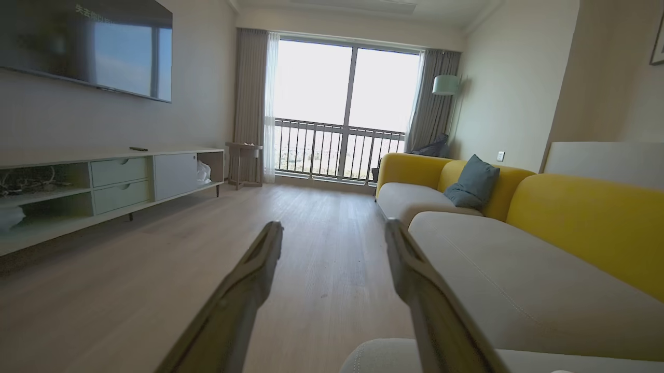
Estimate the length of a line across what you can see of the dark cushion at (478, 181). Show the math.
True span ≈ 32.9 cm
Edges: (458, 206), (491, 165)
Apparent span = √((491 − 458)² + (206 − 165)²) = 53 px
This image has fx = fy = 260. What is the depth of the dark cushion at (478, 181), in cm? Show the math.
Distance from the camera = focal length × true span / apparent span = 260 × 32.9 / 53 = 161.4 cm
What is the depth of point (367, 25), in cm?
306.9
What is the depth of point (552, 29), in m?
1.65
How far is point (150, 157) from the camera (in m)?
1.56
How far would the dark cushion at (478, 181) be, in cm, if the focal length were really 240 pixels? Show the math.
Distance from the camera = focal length × true span / apparent span = 240 × 32.9 / 53 = 149.0 cm
